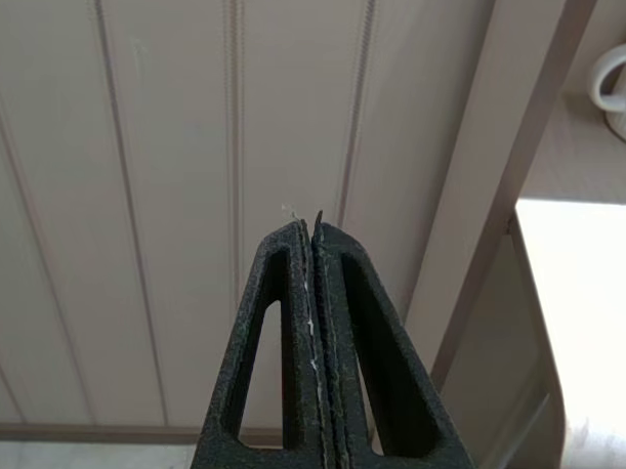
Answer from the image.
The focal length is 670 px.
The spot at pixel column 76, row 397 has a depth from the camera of 100.2 cm.
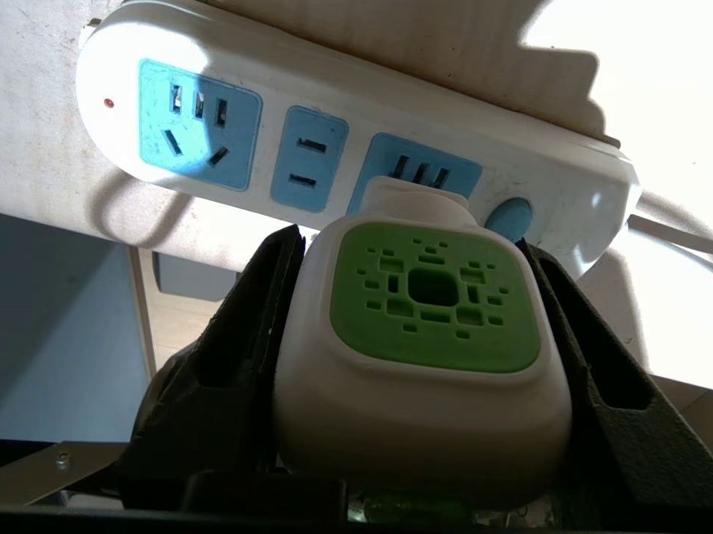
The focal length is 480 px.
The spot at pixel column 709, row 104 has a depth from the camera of 15.5 cm.
